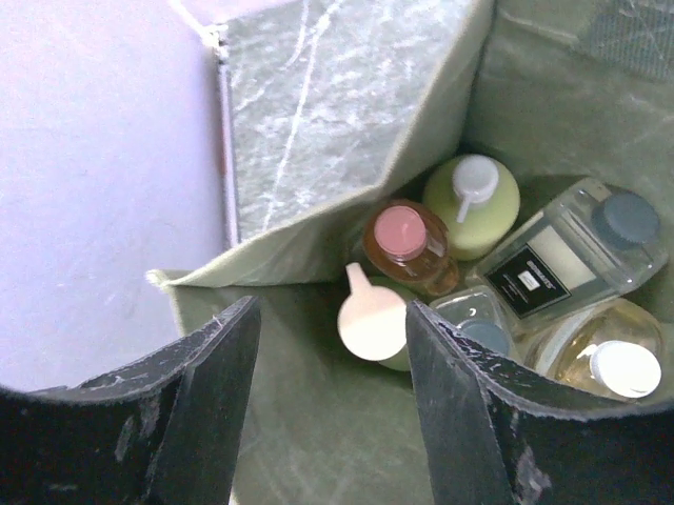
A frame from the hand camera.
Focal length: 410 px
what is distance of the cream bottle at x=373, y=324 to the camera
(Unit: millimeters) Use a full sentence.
The z-distance from the camera to the cream bottle at x=373, y=324 is 266 millimetres.
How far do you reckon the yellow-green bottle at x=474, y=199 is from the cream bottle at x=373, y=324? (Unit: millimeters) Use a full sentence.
The 3D distance between the yellow-green bottle at x=474, y=199 and the cream bottle at x=373, y=324 comes to 108 millimetres.
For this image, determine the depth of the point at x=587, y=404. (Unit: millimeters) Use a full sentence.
The point at x=587, y=404 has a depth from the camera of 65 millimetres.
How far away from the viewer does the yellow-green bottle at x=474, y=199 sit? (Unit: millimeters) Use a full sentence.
The yellow-green bottle at x=474, y=199 appears at a camera distance of 278 millimetres.
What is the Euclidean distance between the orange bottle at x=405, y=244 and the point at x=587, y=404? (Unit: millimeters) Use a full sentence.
The orange bottle at x=405, y=244 and the point at x=587, y=404 sit about 186 millimetres from each other.
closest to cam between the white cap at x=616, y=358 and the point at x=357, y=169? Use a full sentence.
Of the white cap at x=616, y=358 and the point at x=357, y=169, the one in front from the camera's view is the white cap at x=616, y=358.
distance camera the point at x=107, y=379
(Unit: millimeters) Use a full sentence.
Along the camera's viewing axis, the point at x=107, y=379 is 78 millimetres out.
